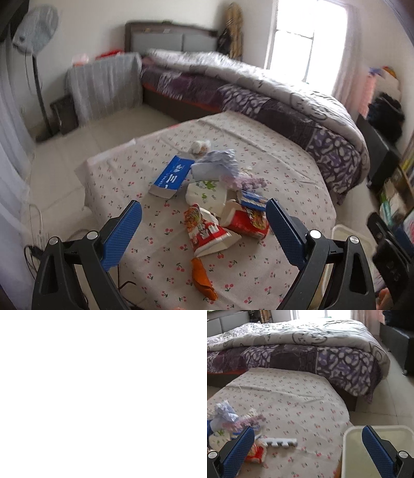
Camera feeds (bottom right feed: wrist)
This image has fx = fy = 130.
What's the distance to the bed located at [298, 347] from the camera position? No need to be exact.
About 676 millimeters.
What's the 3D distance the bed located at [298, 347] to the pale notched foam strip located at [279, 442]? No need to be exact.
About 518 millimeters.
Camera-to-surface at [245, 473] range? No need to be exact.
About 250 millimeters.
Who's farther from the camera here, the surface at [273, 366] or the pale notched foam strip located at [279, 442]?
The surface at [273, 366].
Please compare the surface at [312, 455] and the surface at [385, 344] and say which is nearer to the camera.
The surface at [312, 455].
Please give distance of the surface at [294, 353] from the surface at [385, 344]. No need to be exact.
About 1720 millimeters.
